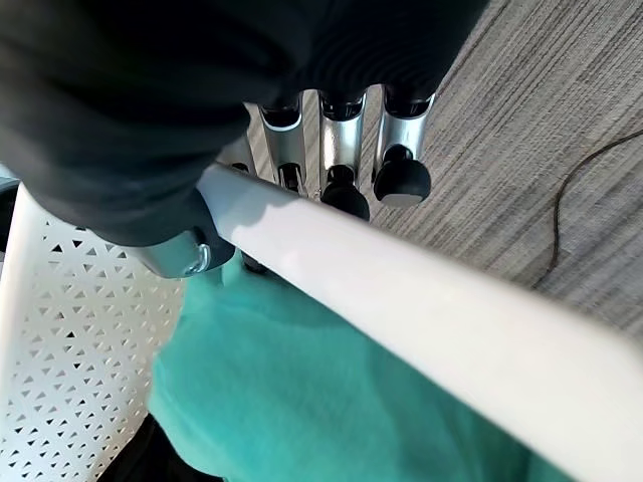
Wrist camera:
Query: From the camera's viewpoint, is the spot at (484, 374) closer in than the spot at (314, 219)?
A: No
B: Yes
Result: B
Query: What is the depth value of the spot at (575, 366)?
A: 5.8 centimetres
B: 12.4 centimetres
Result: A
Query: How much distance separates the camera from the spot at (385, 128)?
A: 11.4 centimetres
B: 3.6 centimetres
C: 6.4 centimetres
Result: A
